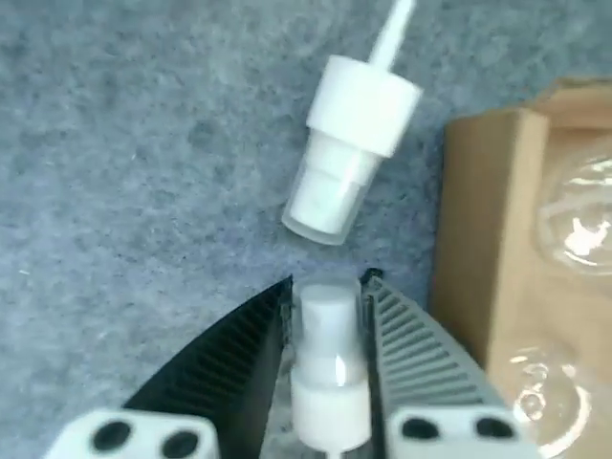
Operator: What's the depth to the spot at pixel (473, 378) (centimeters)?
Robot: Its depth is about 8.7 centimeters.
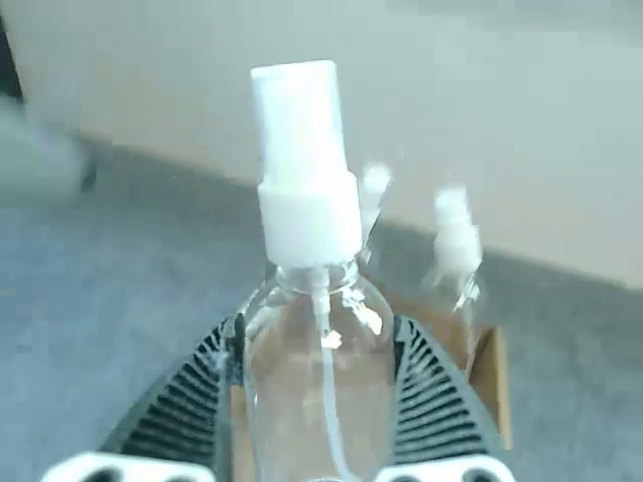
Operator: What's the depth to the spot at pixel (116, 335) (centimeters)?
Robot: Its depth is about 32.8 centimeters.
